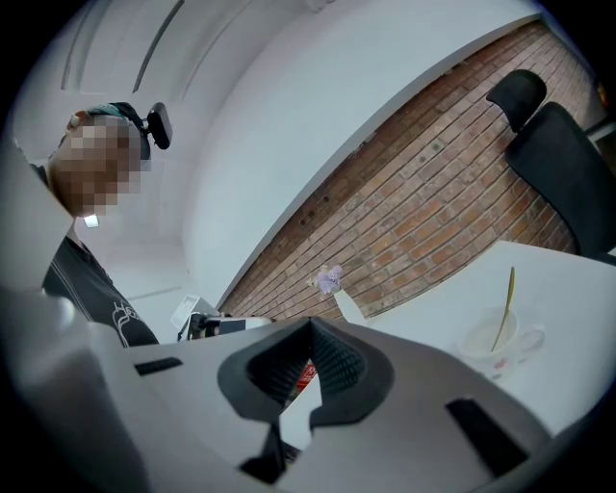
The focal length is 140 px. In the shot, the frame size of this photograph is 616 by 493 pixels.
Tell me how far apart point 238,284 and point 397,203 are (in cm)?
154.2

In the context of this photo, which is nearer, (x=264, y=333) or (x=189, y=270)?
(x=264, y=333)

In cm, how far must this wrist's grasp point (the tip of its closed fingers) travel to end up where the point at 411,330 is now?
49.8

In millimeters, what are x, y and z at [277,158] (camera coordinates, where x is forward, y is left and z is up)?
(734, 183, 496)

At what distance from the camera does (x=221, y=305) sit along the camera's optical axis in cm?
181.8

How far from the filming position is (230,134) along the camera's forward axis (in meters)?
1.035

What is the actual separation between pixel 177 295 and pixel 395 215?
10.585 feet

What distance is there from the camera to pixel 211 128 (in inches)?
52.01

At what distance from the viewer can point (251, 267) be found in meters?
1.224

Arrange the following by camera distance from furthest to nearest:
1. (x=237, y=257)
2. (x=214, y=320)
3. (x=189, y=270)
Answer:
(x=189, y=270), (x=237, y=257), (x=214, y=320)

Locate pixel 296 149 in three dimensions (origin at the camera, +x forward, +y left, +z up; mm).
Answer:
(657, 68, 492)

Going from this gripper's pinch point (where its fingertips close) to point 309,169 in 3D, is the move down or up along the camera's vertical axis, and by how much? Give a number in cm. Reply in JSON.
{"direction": "up", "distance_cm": 41.0}

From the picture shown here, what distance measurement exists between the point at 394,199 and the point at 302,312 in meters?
0.868

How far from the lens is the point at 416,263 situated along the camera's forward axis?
0.552 metres

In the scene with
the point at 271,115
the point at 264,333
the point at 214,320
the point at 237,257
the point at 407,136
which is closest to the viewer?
the point at 264,333

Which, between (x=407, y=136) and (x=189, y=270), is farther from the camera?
(x=189, y=270)

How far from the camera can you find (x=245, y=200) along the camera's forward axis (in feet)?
3.061

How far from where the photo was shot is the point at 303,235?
2.872 ft

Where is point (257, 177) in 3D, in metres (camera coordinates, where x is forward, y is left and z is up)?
(0.846, 0.336, 0.439)

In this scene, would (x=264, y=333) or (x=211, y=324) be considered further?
(x=211, y=324)

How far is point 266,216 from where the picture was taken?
32.55 inches

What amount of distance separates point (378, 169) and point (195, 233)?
7.232 ft

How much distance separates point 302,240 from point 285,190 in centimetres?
31.3

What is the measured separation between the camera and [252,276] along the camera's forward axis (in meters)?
1.236

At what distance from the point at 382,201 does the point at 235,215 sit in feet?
3.273

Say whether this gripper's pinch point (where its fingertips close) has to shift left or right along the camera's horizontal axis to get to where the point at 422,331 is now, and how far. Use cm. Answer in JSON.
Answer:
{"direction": "right", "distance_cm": 35.2}

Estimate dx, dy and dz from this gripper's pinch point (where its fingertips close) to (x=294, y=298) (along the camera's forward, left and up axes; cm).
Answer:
(87.4, 10.6, -31.3)
